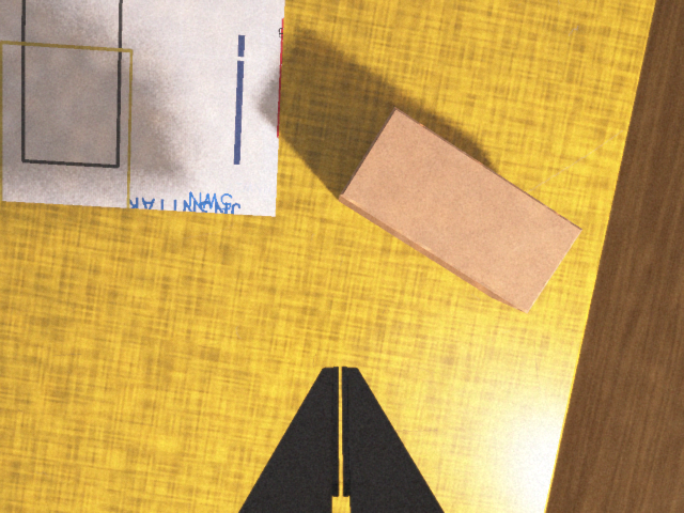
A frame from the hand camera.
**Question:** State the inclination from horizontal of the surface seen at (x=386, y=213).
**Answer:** 1 degree.

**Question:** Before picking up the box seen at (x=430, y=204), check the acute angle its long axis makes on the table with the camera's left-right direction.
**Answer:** 32 degrees.

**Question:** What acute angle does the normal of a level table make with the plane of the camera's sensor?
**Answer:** 86 degrees.

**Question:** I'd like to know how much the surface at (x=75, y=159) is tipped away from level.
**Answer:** 0 degrees.

